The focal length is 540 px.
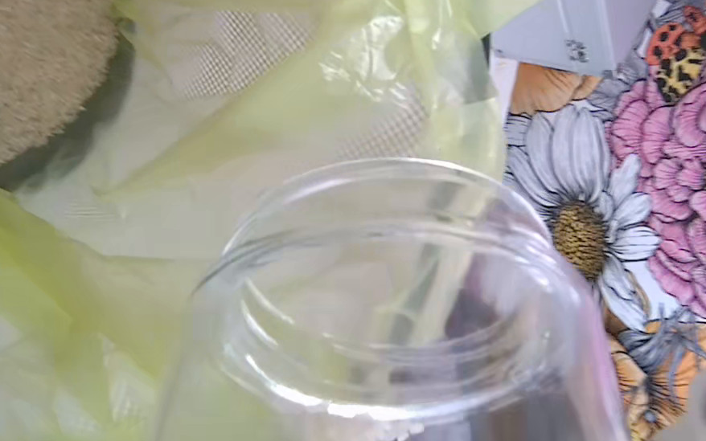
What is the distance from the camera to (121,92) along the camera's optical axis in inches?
13.77

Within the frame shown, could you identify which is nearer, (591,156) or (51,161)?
(51,161)

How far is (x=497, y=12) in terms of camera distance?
17.4 centimetres

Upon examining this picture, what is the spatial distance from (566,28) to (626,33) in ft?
0.217

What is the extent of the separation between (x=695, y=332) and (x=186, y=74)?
68.0cm

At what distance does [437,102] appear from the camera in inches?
7.49

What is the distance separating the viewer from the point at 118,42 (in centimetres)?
34.5

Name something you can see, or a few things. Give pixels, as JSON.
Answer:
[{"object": "lidless clear glass jar", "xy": [391, 308]}]

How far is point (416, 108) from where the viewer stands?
0.646 feet

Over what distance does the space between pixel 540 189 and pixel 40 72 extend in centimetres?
66.6

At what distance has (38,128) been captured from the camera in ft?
1.091

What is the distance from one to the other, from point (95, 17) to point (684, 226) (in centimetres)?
68.2

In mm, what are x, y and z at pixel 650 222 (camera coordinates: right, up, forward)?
(399, 0, 693)

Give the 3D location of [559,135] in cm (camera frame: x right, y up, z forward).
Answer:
(30.5, 12.0, 76.9)

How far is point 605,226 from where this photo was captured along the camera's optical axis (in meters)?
0.736

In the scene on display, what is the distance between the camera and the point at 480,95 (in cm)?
18.4
